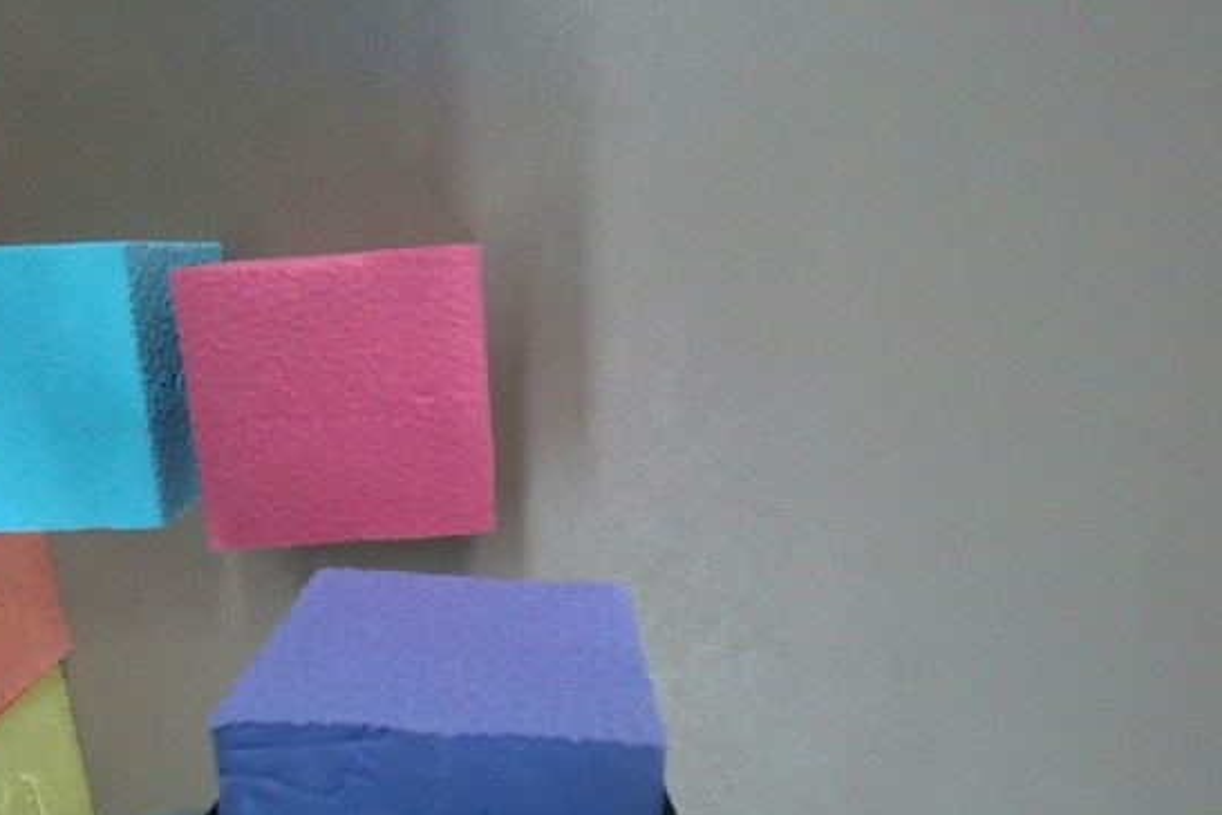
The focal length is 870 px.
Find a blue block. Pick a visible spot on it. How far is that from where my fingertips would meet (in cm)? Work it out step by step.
Where the fingertips would meet: pixel (458, 801), depth ≈ 16.4 cm
Blue block: pixel (10, 372), depth ≈ 17.1 cm
Forward = object depth - fingertip depth = 17.1 - 16.4 = 0.7 cm
Right of the fingertips ≈ -9.0 cm
Down from the fingertips ≈ -8.2 cm
Distance = sqrt(forward^2 + right^2 + down^2) = sqrt(0.7^2 + (-9.0)^2 + (-8.2)^2) = 12.2 cm
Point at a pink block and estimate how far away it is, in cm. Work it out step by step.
Location: (334, 368)
Edge pixels: (190, 409), (487, 388)
Size in pixels = sqrt((487 - 190)^2 + (409 - 388)^2) = 298 px
Actual size ≈ 5.9 cm
Depth = focal length * actual size / size in pixels = 870 * 5.9 / 298 = 17.2 cm
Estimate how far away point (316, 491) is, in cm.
17.7
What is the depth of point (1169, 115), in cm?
21.7
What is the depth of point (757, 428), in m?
0.24
